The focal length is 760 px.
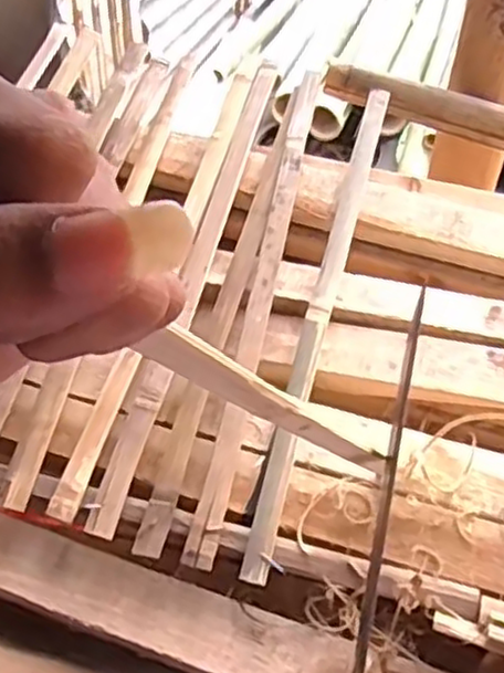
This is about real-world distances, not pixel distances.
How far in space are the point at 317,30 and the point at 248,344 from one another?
163.9 cm

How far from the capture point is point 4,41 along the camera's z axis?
102.8 cm

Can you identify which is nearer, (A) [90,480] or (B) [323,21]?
(A) [90,480]

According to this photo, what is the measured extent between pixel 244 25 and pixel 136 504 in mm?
2060

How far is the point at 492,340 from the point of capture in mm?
625

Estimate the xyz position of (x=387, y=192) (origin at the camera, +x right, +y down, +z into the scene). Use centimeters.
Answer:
(12.8, -13.6, 70.4)

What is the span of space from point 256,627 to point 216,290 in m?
0.26

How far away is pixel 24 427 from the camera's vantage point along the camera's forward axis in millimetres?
587

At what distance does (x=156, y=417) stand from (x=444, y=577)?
237mm

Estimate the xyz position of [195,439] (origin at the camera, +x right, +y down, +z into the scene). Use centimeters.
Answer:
(-4.3, 7.7, 58.0)

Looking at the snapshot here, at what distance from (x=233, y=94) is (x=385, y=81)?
0.17m

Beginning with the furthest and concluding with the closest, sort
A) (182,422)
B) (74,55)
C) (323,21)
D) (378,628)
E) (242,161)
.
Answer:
(323,21) → (74,55) → (242,161) → (182,422) → (378,628)

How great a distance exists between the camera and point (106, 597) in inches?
21.61

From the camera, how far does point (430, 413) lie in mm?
642

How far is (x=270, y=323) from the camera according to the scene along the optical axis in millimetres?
635

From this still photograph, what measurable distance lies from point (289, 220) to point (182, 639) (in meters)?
0.35

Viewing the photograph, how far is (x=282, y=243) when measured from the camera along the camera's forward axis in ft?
2.17

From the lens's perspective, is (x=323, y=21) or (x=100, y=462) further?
(x=323, y=21)

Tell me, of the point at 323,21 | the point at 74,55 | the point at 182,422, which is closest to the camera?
the point at 182,422

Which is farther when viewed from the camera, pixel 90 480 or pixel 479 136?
pixel 479 136

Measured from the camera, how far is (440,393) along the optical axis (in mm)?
611

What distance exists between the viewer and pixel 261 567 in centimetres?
53.4

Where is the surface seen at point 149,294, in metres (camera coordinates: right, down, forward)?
(-0.023, -0.010, 0.170)
